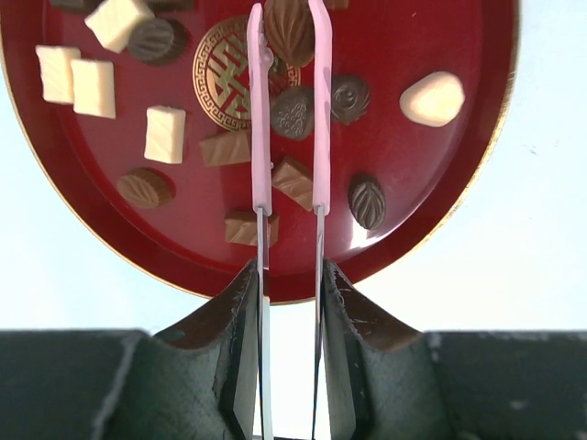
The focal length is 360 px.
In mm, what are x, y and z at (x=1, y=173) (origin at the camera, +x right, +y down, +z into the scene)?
(-233, -39, 280)

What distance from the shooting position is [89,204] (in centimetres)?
25.8

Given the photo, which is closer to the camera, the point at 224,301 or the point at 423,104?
the point at 224,301

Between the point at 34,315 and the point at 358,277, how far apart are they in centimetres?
29.6

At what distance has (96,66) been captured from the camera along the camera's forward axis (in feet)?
0.740

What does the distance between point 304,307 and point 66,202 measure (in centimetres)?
18.7

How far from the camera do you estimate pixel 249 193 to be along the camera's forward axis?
0.833 ft

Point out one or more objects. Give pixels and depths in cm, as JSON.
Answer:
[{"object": "chocolate", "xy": [165, 133], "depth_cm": 23.1}, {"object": "red plate", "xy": [110, 230], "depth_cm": 26.0}, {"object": "gold medallion", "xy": [221, 83], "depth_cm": 23.0}]

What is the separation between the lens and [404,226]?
0.239 meters

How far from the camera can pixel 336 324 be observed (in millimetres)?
84

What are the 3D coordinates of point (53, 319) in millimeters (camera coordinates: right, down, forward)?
(-220, 88, 322)

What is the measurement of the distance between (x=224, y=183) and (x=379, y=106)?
0.116 meters

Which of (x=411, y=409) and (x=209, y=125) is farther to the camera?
(x=209, y=125)

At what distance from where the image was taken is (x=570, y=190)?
0.734 feet

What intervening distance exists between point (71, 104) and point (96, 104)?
2.5 centimetres

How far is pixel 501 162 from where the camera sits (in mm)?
225

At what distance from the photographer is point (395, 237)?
0.239m

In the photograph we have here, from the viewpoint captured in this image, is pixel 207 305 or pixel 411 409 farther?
pixel 207 305
